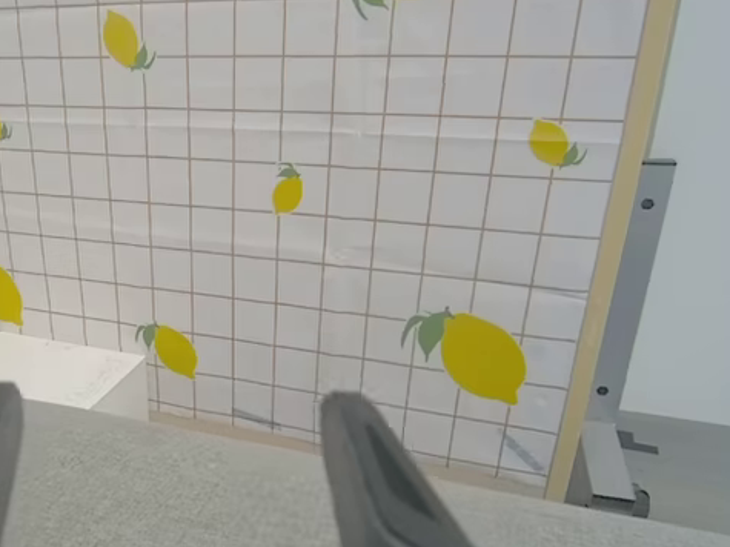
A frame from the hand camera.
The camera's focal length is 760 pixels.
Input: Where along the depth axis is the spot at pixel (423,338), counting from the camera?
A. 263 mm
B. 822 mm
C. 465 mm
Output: B.
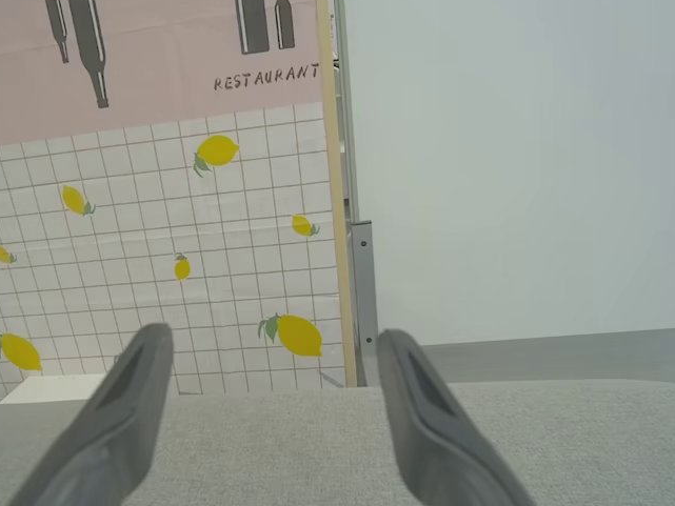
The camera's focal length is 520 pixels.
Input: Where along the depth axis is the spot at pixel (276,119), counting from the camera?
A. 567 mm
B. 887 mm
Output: B.
